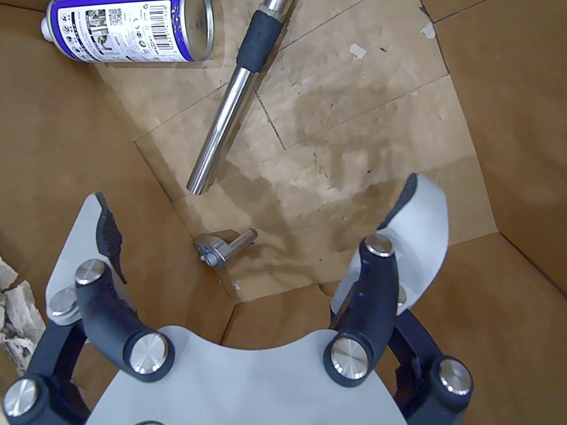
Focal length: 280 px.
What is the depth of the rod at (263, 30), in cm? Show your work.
Actual span ≈ 1.8 cm
Endpoints: (250, 24), (278, 37)
Span in the image = √((278 − 250)² + (37 − 24)²) = 31 px
Distance from the camera = focal length × actual span ÷ span in the image = 280 × 1.8 ÷ 31 = 16.3 cm
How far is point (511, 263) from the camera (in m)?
0.156
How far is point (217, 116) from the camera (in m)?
0.193
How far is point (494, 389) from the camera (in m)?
0.111
